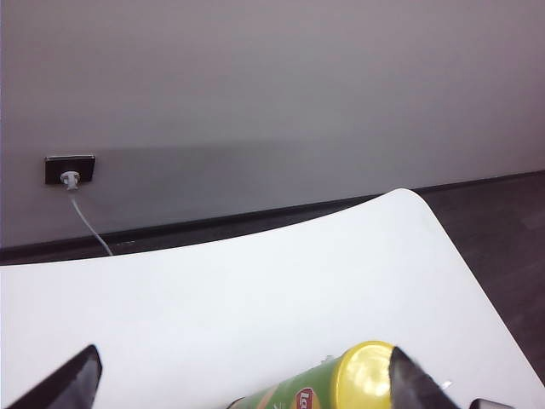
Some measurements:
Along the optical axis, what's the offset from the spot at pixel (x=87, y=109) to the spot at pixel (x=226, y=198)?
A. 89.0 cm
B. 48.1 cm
B
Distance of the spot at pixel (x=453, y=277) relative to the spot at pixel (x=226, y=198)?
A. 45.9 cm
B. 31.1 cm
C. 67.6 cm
C
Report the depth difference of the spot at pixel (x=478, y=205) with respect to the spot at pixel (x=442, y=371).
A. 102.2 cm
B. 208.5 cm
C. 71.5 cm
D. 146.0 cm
D
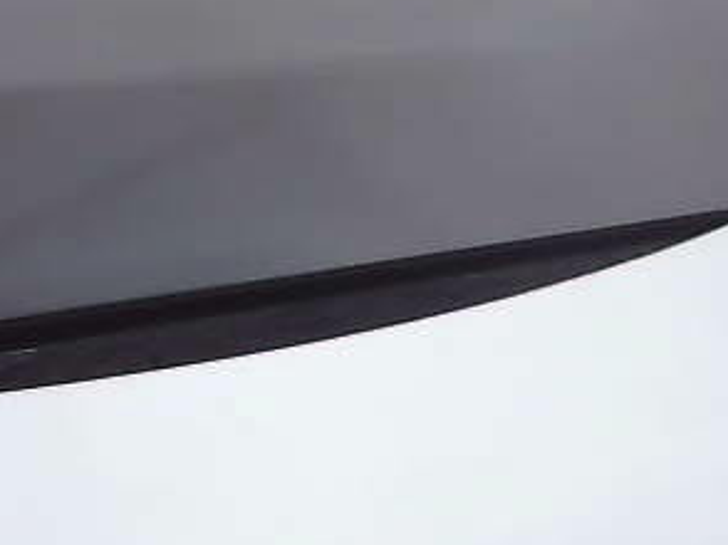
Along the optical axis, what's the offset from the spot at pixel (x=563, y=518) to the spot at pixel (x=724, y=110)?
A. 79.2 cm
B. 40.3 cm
A
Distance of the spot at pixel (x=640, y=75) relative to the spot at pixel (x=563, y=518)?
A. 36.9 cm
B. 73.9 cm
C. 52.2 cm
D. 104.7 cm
B
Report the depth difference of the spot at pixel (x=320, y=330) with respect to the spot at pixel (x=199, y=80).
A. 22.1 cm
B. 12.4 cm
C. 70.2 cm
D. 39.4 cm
D
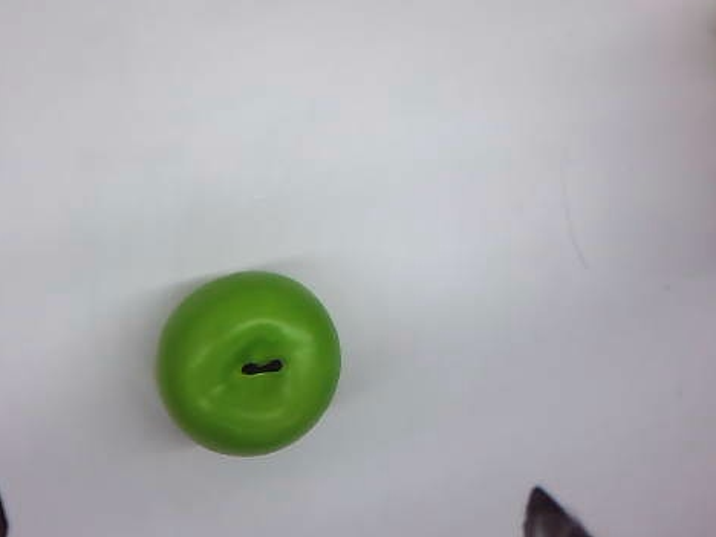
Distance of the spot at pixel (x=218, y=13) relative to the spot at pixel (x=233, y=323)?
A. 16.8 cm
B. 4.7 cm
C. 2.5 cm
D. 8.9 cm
A
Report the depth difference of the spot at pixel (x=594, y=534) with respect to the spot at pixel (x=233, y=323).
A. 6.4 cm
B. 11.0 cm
B
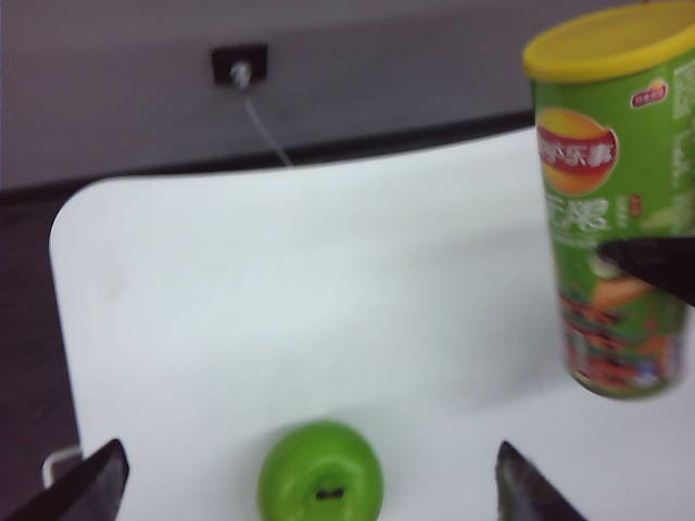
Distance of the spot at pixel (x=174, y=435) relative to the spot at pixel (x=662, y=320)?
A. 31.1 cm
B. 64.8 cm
A
